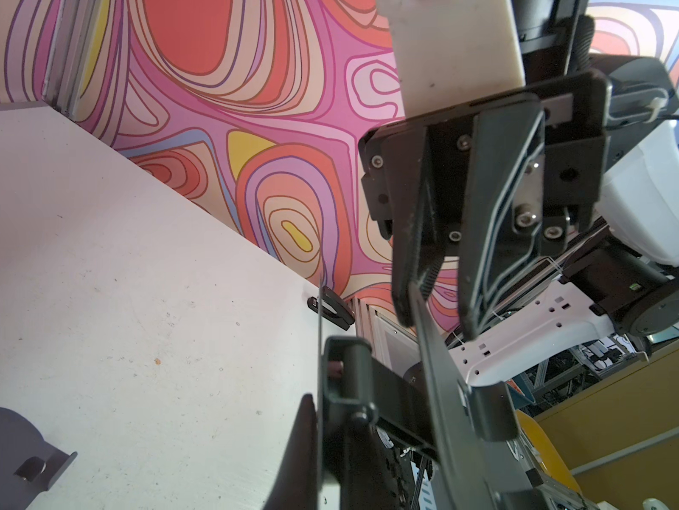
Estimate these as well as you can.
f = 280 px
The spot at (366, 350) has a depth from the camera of 3.9 inches.
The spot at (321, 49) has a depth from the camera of 19.2 inches.
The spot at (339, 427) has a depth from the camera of 3.3 inches.
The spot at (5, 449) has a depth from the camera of 7.5 inches.
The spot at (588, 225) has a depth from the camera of 5.4 inches.
